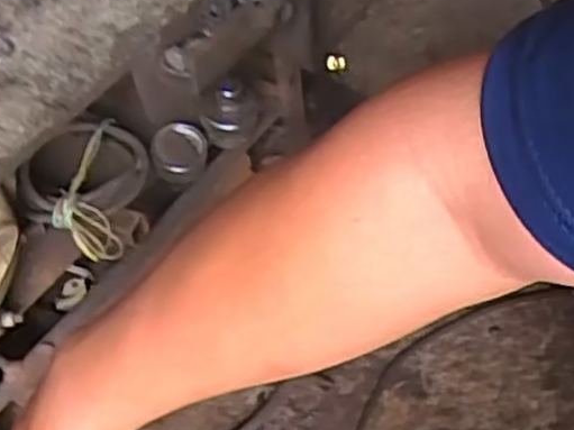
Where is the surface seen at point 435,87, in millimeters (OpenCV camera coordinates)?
(53, -46, 296)

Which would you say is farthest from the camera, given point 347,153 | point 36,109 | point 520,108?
point 36,109

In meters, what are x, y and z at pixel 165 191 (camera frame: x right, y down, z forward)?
(-0.117, -0.023, 0.814)

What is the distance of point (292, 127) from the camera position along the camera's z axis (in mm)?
854

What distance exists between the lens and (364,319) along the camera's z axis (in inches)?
13.39

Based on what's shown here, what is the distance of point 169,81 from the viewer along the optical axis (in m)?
0.597

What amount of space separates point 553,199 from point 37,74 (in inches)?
16.00

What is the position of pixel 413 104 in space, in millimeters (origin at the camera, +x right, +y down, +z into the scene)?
(46, -40, 298)

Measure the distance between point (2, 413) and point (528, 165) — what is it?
57.5 cm

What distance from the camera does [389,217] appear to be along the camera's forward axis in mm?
305

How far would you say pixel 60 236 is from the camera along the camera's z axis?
2.383ft

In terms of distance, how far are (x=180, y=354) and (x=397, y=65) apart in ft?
2.101

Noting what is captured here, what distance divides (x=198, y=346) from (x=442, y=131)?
0.152 m

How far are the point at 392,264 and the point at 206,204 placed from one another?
0.478 m

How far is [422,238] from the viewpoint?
30.8 cm

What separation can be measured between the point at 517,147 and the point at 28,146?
0.362 m

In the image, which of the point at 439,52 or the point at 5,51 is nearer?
the point at 5,51

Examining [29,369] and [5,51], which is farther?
[29,369]

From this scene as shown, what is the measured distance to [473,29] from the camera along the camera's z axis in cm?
96.1

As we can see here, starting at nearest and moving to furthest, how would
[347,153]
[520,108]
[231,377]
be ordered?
[520,108]
[347,153]
[231,377]

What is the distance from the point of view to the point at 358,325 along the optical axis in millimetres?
343

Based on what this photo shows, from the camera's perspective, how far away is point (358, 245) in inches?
12.38
